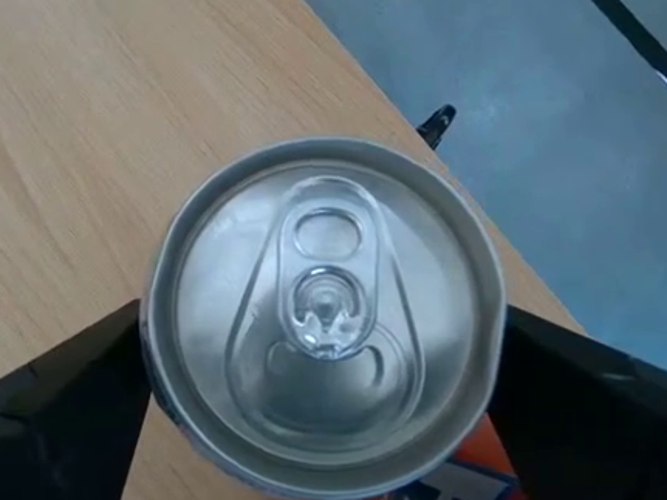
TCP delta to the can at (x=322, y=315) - Right: 0 millimetres / up: 14 millimetres / back: 20 millimetres
